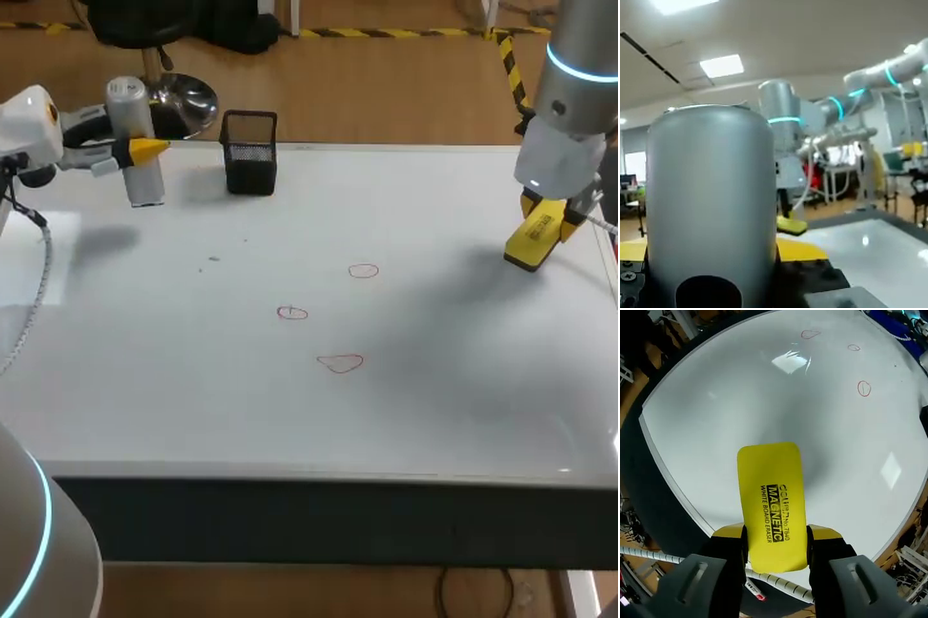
Question: distance camera the probe at column 711, row 201
Measure in metres. Just the number.
Answer: 0.07

Question: Judge whether pixel column 859, row 241 lies more than 1 metre away from the camera.
Answer: no

Question: Need to know how much deeper pixel column 700, row 57 is than pixel column 788, row 118. Measure in metres. Just the number.
Answer: 2.27

Question: Which is more close to camera, pixel column 822, row 49 or pixel column 636, row 61?
Answer: pixel column 636, row 61

Question: Quick check: how far is the probe at column 711, row 201 from pixel column 636, row 166? Measure in metres. Just the number.
Answer: 5.93

Question: Depth check: which is nearer the camera, pixel column 865, row 182 or pixel column 636, row 166?
Answer: pixel column 865, row 182

Question: How long would a straight line from pixel column 859, row 241 to pixel column 865, row 182 be? Measure in metres. Just the number.
Answer: 1.90

